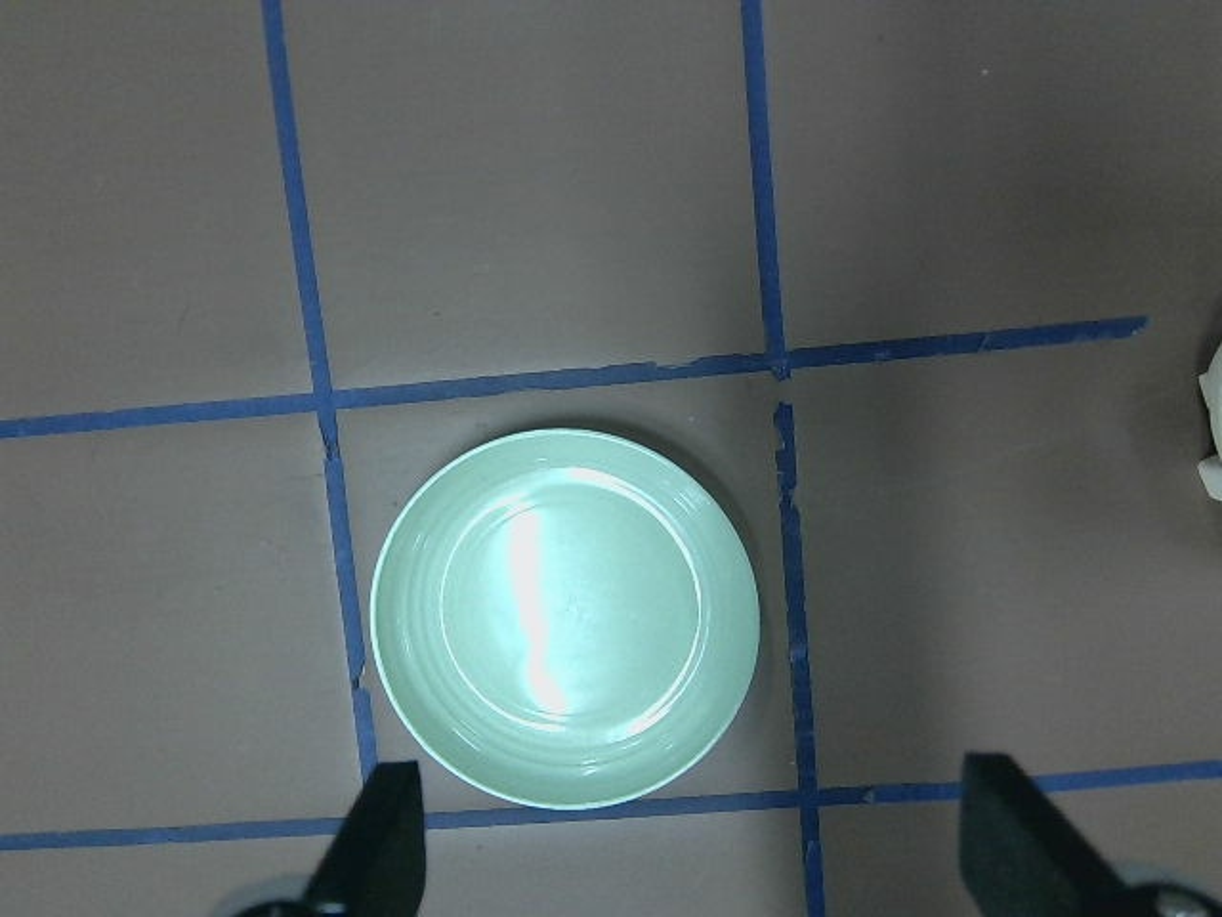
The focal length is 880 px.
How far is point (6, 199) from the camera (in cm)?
47.4
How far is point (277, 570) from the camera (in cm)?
49.2
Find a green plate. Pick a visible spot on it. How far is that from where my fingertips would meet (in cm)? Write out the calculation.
Where the fingertips would meet: at (684, 778), depth ≈ 16.0 cm
Green plate: at (568, 616), depth ≈ 48.3 cm
Ahead = object depth - fingertip depth = 48.3 - 16.0 = 32.3 cm
Right of the fingertips ≈ -4.0 cm
Down from the fingertips ≈ 2.9 cm
Straight-line distance = sqrt(ahead^2 + right^2 + down^2) = sqrt(32.3^2 + (-4.0)^2 + 2.9^2) = 32.7 cm
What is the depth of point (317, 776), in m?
0.505
